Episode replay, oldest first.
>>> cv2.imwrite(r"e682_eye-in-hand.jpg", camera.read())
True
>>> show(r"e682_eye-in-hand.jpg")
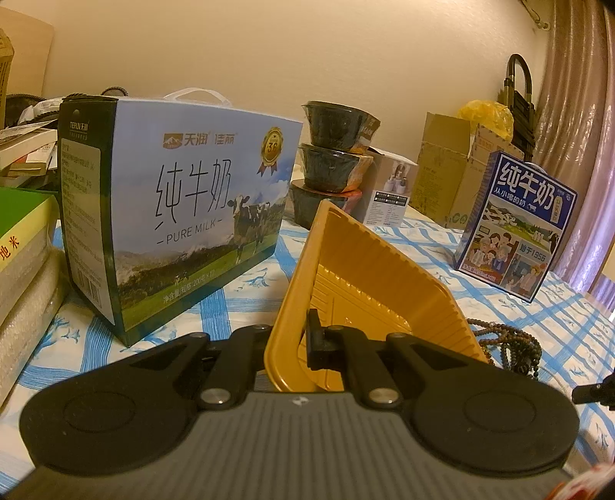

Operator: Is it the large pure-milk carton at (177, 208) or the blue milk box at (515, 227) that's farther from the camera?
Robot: The blue milk box
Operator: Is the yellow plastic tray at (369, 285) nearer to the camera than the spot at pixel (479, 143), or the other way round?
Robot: The yellow plastic tray at (369, 285)
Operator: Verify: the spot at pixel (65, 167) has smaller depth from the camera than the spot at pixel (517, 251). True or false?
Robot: True
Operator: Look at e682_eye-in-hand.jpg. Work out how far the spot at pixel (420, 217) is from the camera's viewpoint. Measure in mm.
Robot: 961 mm
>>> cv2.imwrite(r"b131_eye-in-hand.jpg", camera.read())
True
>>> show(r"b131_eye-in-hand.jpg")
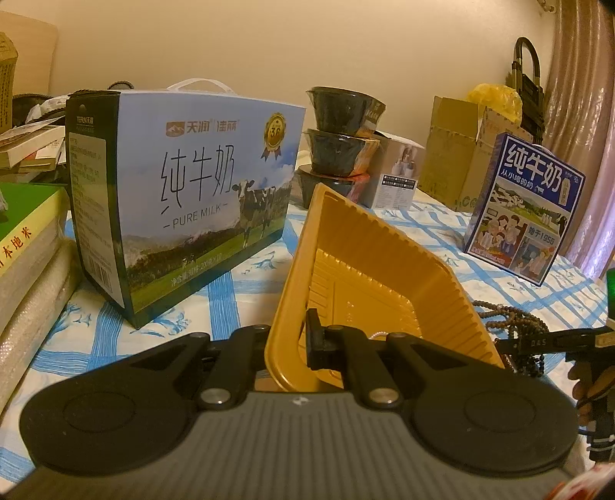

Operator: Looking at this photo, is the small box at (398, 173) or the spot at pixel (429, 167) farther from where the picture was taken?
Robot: The spot at pixel (429, 167)
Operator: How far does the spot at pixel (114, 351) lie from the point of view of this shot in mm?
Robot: 194 mm
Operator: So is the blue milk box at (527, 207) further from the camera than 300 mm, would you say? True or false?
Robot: True
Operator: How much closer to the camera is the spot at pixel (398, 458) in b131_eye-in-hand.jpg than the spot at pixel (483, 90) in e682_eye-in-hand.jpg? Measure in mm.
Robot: 1221 mm
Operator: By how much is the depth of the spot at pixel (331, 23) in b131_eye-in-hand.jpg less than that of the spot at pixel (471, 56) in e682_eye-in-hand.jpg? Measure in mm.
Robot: 228 mm
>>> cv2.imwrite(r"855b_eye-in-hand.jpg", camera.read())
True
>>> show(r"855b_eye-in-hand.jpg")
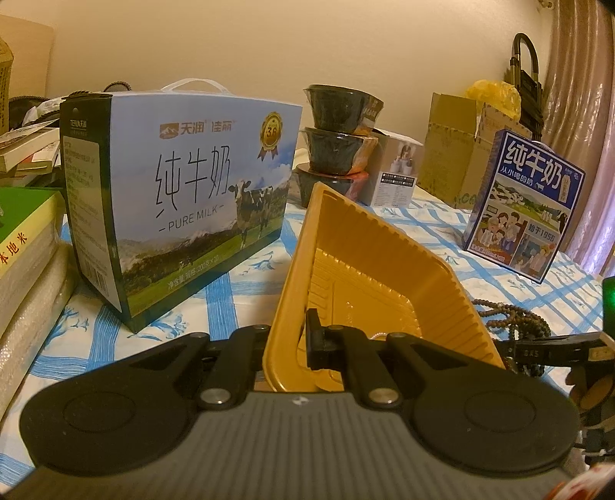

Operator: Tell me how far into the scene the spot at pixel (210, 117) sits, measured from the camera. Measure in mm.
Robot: 217 mm
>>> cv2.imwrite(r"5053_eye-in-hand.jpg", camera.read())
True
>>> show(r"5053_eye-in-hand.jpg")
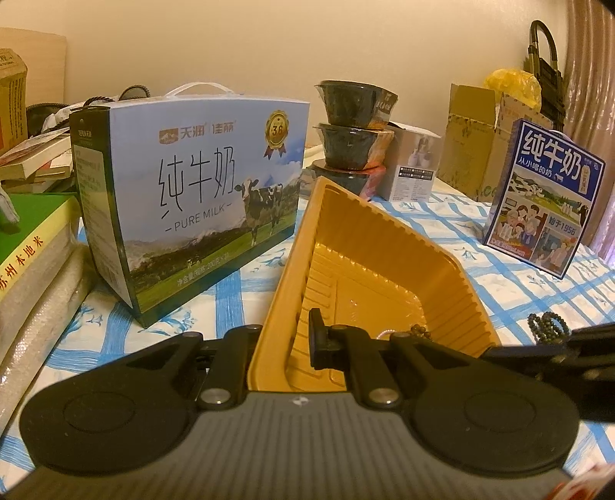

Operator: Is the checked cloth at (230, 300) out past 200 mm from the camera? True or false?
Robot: True
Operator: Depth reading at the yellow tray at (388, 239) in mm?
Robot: 321 mm
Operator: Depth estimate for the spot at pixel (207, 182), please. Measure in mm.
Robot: 252 mm
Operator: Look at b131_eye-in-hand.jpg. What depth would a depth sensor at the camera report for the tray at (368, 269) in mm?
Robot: 339 mm
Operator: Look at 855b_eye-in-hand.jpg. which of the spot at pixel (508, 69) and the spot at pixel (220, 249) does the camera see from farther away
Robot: The spot at pixel (508, 69)
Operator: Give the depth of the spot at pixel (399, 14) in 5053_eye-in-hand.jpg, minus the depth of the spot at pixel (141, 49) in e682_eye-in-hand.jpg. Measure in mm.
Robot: 137 mm
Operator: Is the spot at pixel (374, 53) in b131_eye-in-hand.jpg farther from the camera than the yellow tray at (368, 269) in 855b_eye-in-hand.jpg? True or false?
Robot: True
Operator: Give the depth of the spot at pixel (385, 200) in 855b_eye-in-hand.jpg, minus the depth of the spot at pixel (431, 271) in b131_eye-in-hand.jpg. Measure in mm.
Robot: 351 mm
